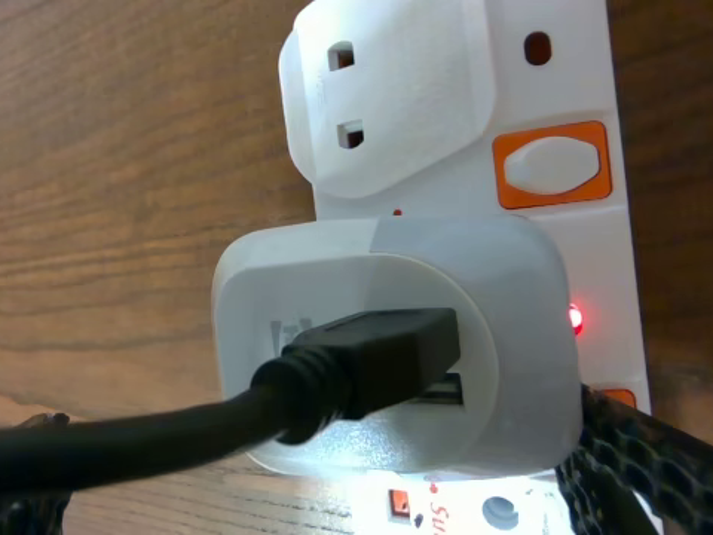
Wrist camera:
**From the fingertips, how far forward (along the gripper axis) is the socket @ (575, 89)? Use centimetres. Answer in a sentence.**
The approach-axis offset between the TCP and the socket @ (575, 89) is 2.8 centimetres.

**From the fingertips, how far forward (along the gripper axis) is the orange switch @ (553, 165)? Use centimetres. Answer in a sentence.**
The approach-axis offset between the TCP and the orange switch @ (553, 165) is 2.3 centimetres.

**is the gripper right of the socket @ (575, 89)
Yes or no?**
no

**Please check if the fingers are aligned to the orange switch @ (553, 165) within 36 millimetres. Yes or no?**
no

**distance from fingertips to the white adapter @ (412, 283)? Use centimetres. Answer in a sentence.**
The white adapter @ (412, 283) lies roughly 4.2 centimetres from the fingertips.

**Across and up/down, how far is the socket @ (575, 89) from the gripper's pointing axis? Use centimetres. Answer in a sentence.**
Aligning the claw with the socket @ (575, 89) in the end effector's frame takes 5.6 centimetres to the right and 6.3 centimetres up.

